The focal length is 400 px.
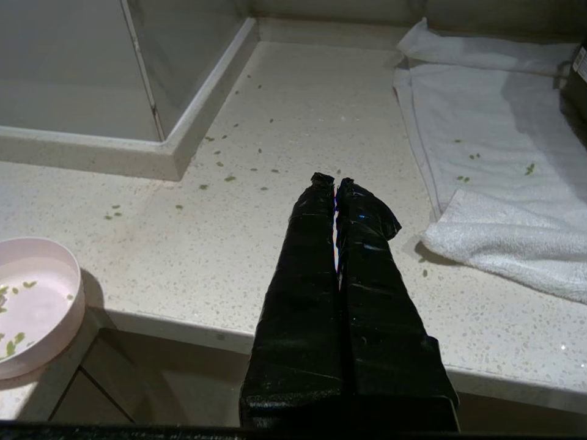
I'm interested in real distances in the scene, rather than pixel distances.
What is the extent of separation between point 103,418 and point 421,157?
478mm

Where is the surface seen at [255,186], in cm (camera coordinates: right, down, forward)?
(-4.5, -3.9, 47.1)

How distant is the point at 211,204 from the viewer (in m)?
0.45

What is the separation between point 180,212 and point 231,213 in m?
0.06

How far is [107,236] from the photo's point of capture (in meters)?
0.42

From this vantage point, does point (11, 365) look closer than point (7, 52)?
Yes

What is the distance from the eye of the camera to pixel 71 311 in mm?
310

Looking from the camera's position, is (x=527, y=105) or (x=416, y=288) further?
(x=527, y=105)

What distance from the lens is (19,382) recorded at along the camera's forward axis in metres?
0.31

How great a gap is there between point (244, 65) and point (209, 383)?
19.82 inches

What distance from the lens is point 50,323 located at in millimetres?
334

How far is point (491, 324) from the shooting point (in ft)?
1.14

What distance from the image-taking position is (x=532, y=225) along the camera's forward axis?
397mm

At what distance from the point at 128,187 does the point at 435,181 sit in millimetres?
360

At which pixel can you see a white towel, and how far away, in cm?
(512, 183), 46.9 cm

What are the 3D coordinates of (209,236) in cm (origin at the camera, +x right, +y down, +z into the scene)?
(-8.7, 1.8, 41.7)

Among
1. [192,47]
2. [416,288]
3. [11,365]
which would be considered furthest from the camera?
[192,47]

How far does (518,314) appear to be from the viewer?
1.169ft
